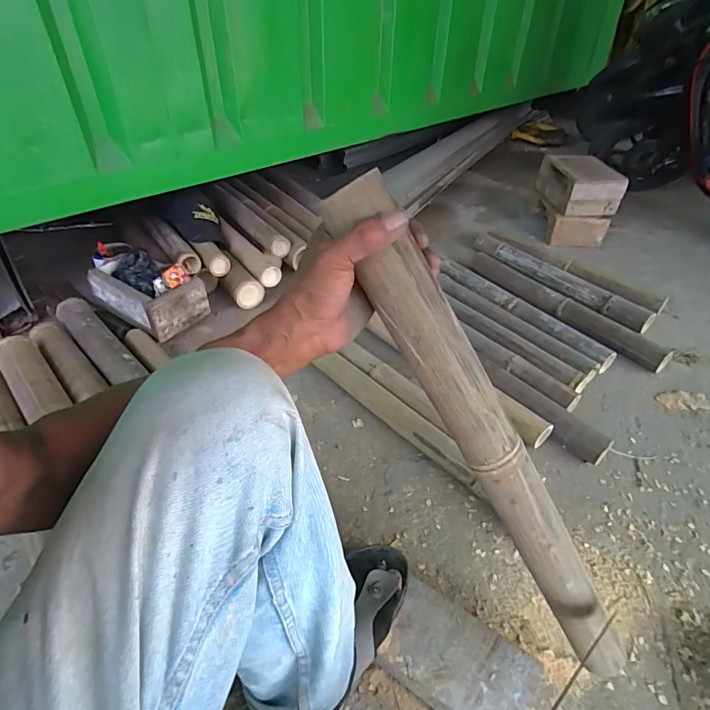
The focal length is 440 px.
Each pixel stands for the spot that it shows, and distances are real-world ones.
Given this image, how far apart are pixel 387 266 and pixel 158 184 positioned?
3.809ft

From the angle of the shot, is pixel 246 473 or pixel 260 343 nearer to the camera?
pixel 246 473

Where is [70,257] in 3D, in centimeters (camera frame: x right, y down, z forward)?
(-102.2, -35.1, 156.9)

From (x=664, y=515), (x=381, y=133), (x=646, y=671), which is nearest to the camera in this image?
(x=646, y=671)

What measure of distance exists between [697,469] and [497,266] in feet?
2.55

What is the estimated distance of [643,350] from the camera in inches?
45.09

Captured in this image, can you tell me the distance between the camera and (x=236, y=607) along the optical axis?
0.895ft

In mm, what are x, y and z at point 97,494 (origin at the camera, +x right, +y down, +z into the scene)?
(-154, 84, 261)

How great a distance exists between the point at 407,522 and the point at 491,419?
46.7 cm

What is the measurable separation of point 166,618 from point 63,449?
16.3 cm

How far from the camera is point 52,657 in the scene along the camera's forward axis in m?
0.24

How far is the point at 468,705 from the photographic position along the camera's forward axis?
55.4 centimetres

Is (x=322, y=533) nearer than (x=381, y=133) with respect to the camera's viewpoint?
Yes

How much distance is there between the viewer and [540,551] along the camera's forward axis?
46.8 centimetres

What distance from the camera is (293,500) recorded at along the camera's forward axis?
28.7 centimetres

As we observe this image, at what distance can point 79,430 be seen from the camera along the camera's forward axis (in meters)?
0.34

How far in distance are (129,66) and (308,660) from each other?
1469mm

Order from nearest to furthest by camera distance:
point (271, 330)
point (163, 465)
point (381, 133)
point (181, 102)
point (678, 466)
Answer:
point (163, 465)
point (271, 330)
point (678, 466)
point (181, 102)
point (381, 133)

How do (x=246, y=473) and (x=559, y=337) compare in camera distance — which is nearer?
(x=246, y=473)

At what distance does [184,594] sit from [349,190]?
0.928 feet

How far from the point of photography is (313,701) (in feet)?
1.32

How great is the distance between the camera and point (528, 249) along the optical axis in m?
1.56

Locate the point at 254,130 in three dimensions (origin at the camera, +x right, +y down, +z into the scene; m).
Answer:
(-0.330, -0.742, 1.443)
